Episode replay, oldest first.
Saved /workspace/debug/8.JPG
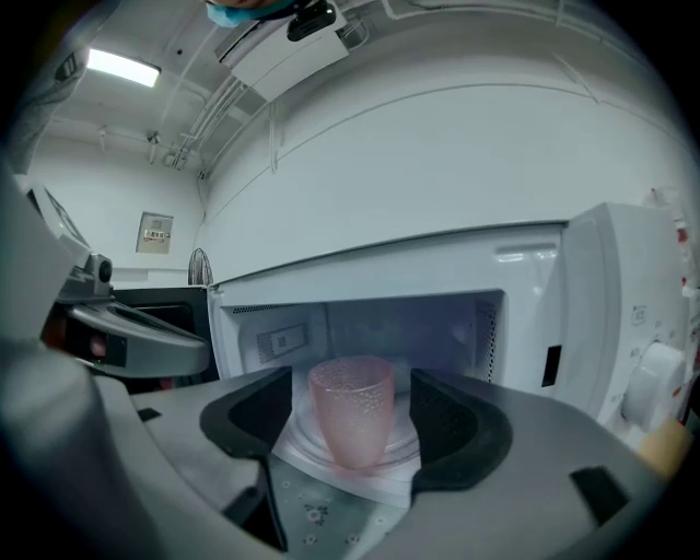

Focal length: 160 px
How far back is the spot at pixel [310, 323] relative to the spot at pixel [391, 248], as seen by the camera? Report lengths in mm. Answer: Approximately 296 millimetres.
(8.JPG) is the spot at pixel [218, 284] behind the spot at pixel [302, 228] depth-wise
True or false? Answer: False.
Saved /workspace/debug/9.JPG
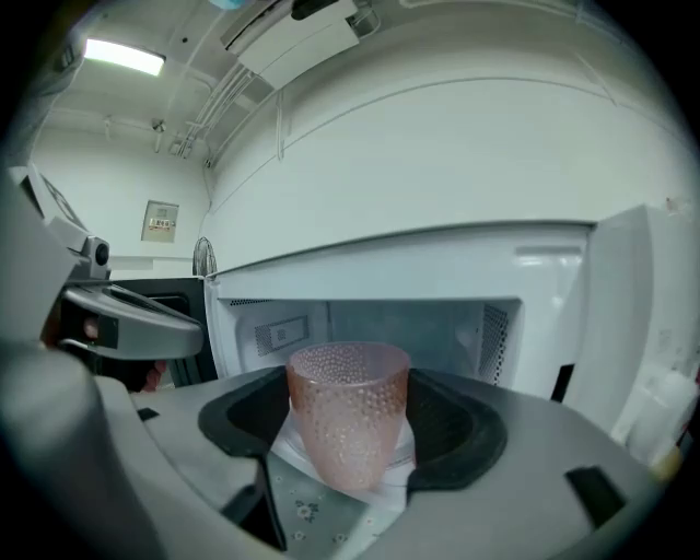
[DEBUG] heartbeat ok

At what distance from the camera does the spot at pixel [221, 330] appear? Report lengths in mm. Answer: Approximately 180 millimetres.
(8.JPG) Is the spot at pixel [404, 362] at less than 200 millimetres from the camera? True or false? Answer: False.
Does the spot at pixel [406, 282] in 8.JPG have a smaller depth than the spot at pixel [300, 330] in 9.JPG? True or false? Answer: True.
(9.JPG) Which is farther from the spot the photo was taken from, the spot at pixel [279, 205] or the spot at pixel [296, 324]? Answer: The spot at pixel [279, 205].
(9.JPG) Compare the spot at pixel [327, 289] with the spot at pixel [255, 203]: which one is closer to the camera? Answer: The spot at pixel [327, 289].
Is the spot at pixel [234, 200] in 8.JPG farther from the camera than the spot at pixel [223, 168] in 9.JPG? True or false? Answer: False.
